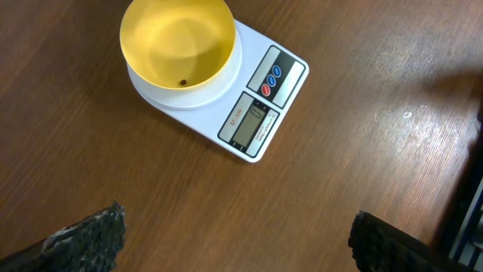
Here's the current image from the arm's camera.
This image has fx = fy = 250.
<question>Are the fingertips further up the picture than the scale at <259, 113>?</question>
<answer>No.</answer>
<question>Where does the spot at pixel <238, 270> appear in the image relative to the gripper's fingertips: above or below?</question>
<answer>Below.</answer>
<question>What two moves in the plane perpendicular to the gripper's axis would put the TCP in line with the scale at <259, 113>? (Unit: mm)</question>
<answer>Right by 23 mm / down by 40 mm.</answer>
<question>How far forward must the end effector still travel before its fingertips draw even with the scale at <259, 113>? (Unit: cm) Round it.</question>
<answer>Approx. 22 cm.</answer>
